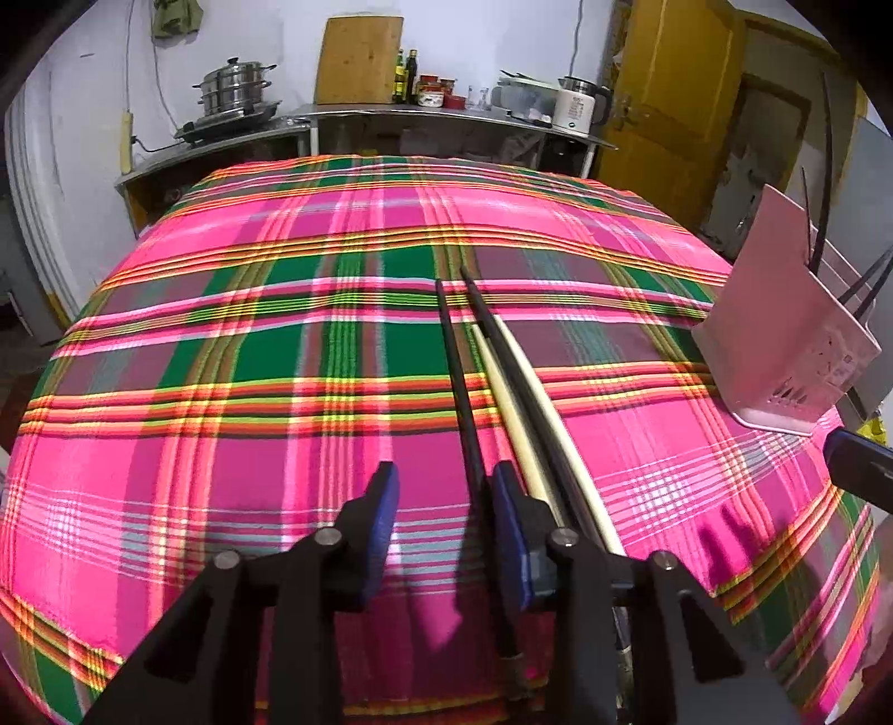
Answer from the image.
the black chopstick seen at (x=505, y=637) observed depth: 9.0 cm
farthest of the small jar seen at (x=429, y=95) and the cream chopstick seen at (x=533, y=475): the small jar
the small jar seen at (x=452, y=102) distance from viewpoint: 103.0 cm
